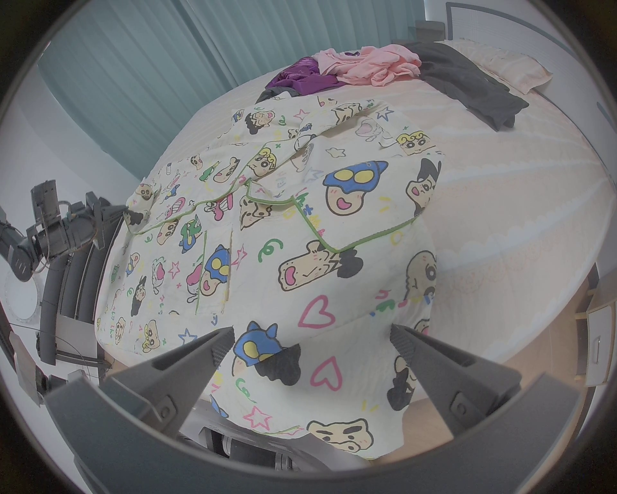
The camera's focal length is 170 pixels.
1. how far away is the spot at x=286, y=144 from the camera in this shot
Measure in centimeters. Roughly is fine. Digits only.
20
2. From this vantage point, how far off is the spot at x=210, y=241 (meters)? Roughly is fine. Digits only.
0.16
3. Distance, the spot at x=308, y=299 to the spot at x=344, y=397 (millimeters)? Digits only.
67
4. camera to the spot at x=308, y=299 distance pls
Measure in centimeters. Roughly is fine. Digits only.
11
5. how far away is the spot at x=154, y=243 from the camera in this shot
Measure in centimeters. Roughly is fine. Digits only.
22
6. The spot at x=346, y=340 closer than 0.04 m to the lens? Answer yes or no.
no
